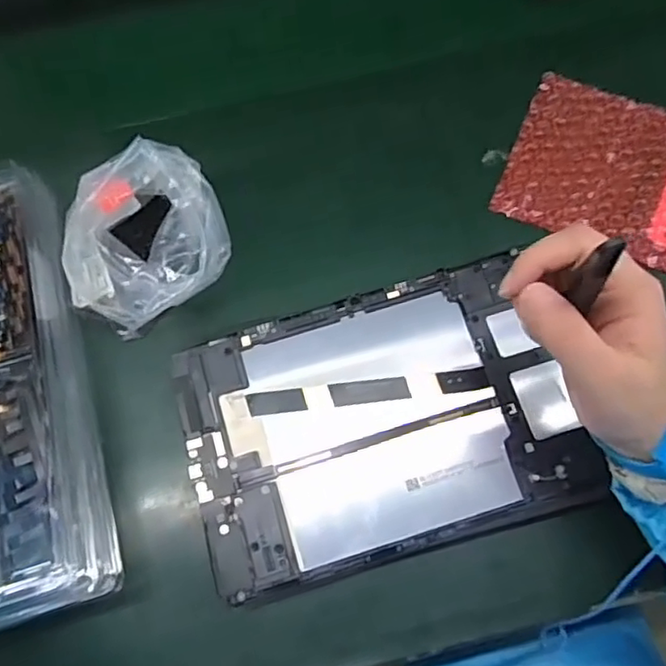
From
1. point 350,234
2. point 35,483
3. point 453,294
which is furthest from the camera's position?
point 350,234

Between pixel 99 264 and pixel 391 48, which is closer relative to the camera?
pixel 99 264

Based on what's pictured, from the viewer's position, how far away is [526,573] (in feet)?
1.175

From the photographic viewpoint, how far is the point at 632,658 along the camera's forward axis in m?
0.483

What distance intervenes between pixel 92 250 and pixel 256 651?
0.262 meters

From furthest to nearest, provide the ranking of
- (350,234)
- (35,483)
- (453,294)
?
(350,234)
(453,294)
(35,483)

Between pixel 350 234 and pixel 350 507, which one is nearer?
pixel 350 507

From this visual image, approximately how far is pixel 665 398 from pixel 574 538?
0.402 feet

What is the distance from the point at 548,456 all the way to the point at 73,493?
0.269m

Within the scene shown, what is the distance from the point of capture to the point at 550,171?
1.444ft

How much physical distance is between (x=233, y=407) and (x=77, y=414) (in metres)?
0.093

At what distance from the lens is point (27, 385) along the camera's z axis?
355mm

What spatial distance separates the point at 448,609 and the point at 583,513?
9.4cm

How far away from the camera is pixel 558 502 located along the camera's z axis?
13.86 inches

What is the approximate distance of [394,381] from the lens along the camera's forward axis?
1.233 feet

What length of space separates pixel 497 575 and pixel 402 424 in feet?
0.331

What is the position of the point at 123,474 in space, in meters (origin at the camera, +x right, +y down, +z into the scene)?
(-0.134, 0.090, 0.402)

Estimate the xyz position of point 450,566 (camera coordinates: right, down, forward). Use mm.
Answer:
(68, 135, 365)

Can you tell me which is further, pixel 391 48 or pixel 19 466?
pixel 391 48

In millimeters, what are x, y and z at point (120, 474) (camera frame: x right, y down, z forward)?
(-135, 90, 401)

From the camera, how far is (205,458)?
1.189ft

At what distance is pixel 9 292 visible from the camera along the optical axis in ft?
1.271

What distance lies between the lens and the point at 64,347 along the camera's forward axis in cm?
38.0
